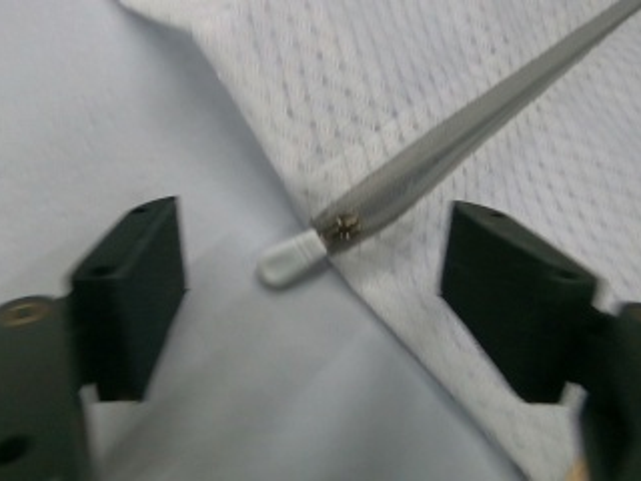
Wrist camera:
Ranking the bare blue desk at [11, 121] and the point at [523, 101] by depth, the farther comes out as the point at [523, 101].
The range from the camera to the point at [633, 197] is sixteen centimetres.
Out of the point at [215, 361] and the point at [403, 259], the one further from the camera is the point at [403, 259].
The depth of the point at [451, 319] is thirteen centimetres.
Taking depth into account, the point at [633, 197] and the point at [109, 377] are seventeen centimetres apart.
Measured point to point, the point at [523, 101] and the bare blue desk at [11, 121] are seventeen centimetres apart.
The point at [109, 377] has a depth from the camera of seven centimetres.
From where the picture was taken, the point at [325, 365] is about twelve centimetres away.
